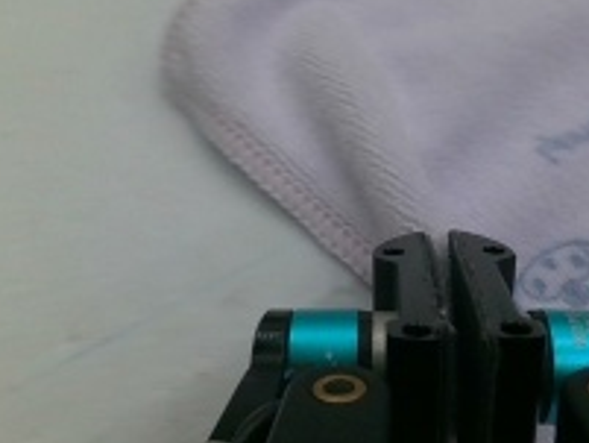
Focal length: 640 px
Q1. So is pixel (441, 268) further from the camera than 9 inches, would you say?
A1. Nope.

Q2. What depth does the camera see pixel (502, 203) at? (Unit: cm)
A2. 11.2 centimeters.

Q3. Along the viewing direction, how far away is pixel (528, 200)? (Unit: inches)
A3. 4.4 inches.

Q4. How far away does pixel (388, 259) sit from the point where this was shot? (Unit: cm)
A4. 9.2 centimeters.

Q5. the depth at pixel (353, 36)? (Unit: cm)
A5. 15.2 centimeters.

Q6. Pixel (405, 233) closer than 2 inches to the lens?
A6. Nope.

